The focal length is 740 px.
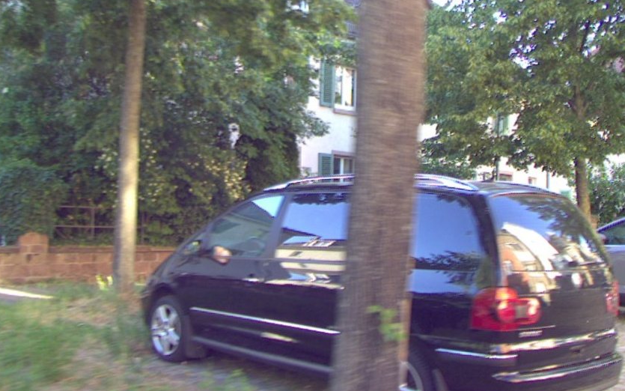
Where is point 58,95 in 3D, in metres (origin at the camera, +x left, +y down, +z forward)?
(5.05, -1.91, 14.46)

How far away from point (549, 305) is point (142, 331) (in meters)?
4.28

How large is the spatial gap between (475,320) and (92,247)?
9325mm

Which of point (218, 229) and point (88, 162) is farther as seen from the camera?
point (88, 162)

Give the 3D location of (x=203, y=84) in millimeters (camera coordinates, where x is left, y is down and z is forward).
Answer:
(1537, -1487, 10348)

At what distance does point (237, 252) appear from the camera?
20.6ft

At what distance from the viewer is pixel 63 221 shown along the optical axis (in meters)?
12.7

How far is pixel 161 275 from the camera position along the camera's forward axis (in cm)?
719

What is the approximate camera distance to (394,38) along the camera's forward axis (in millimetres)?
3008

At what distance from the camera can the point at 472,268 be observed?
4665 millimetres

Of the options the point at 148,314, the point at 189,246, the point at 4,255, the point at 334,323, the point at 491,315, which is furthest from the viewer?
the point at 4,255

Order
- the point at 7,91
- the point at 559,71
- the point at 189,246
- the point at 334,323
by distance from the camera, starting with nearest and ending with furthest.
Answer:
the point at 334,323, the point at 189,246, the point at 7,91, the point at 559,71

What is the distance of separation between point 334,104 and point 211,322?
16724 millimetres

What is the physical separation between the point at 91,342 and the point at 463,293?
3.97m

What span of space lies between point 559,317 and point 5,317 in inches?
221

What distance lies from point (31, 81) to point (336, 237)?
9.99m

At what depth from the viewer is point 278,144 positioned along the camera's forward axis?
52.6ft

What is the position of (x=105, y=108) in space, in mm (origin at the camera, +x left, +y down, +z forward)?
(2996, -1213, 10569)

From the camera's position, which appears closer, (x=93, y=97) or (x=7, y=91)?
(x=93, y=97)

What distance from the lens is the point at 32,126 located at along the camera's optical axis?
12370 millimetres

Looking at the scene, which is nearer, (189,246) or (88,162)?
(189,246)

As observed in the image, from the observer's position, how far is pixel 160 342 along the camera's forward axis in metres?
7.12

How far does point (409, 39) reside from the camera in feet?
9.90
